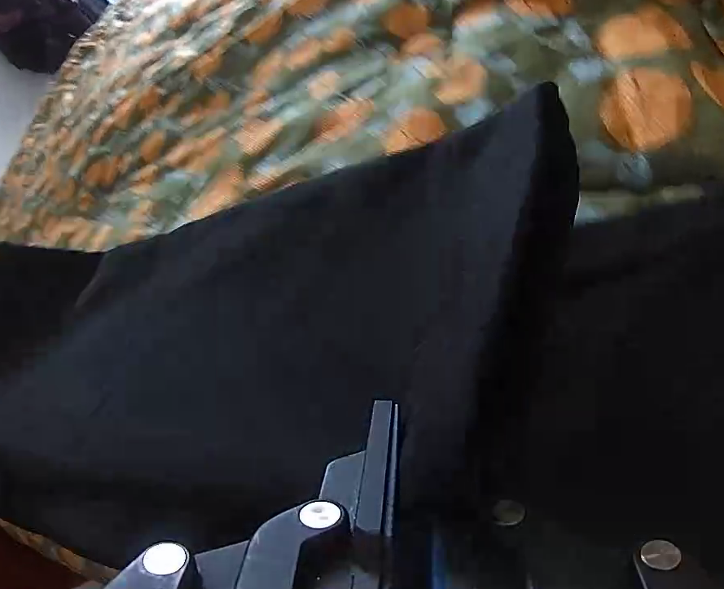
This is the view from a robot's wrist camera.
For pixel (x=287, y=552) and pixel (x=171, y=2), whose distance to the camera is larger?
pixel (x=171, y=2)
I'm wondering how far pixel (x=616, y=136) is from pixel (x=120, y=226). Give it in centimeters. Digits only.
43.7
How far away does pixel (x=120, y=226) sit from the point where this was shot? Give it in centimeters. Digits only.
45.3
Need the closer of pixel (x=616, y=136) and pixel (x=597, y=574) to the camera.
pixel (x=597, y=574)
